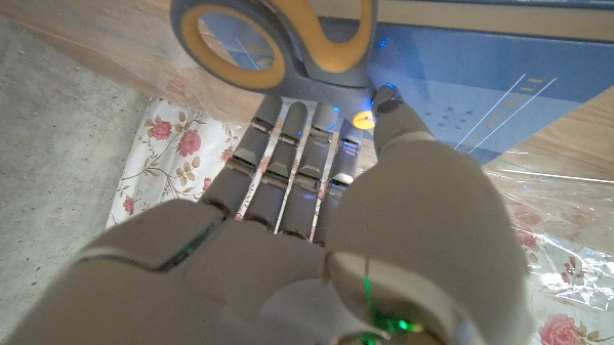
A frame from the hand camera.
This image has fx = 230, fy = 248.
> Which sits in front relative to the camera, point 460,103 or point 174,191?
Point 460,103.
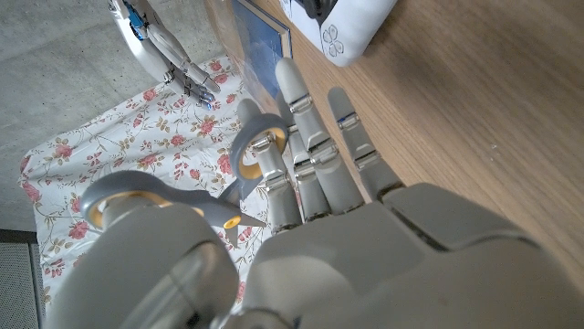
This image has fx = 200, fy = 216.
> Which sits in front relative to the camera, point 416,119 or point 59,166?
Point 416,119.
